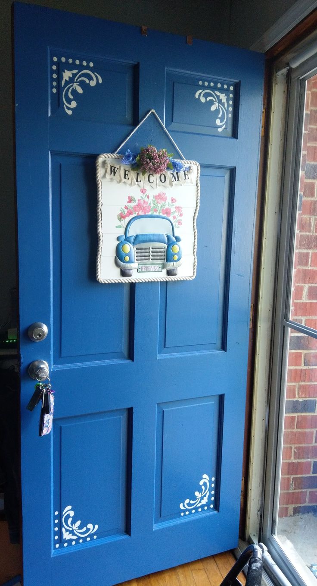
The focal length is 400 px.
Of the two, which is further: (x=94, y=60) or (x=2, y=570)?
(x=2, y=570)

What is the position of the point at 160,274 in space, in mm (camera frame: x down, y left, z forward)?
(-73, -6, 1556)

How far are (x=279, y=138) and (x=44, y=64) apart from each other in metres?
0.96

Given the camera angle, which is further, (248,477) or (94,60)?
(248,477)

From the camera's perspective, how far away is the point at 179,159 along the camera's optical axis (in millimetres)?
1528

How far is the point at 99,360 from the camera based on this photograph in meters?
1.54

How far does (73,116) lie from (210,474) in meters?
1.54

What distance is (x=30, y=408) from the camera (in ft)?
4.47

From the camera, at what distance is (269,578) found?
166 cm

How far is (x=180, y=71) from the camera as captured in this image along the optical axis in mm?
1501

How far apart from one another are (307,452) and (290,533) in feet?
1.34

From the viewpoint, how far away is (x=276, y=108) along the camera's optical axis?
1.67m

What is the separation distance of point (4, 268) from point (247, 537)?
1.79 metres

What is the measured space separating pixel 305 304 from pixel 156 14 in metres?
1.60

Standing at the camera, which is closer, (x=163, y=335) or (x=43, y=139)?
(x=43, y=139)

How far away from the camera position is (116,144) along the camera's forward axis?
1.44m

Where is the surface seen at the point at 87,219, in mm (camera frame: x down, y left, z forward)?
(-263, 255, 1446)

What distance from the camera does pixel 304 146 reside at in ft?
5.25

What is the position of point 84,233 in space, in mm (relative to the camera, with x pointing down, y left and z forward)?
(-215, 268, 1451)

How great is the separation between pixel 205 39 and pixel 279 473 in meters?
2.14

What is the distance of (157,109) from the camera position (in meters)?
1.48
